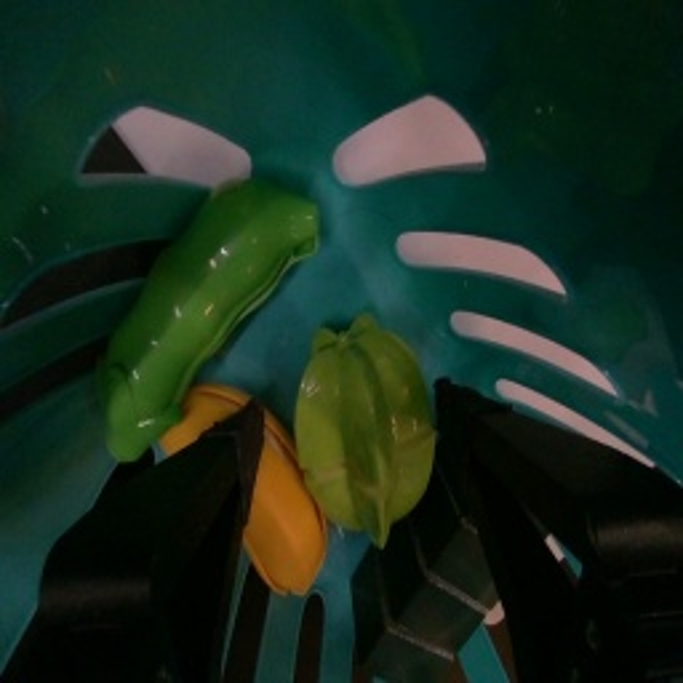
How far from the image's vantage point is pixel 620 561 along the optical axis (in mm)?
71

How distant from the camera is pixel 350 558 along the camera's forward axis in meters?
0.215

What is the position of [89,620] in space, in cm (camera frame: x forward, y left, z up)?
(6.8, 4.2, -3.4)

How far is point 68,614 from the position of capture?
0.068 meters

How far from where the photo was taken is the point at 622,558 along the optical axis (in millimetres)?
71

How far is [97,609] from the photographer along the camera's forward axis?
0.224ft

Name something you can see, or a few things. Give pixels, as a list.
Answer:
- starfruit [366,428]
- teal basket [548,108]
- long green vegetable [198,310]

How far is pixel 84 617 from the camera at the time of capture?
0.068 meters

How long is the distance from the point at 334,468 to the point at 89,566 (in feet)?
0.312

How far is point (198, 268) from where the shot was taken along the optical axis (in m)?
0.133

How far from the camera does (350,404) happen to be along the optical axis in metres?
0.152

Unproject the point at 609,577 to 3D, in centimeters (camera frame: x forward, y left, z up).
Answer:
(7.1, -4.6, -3.0)
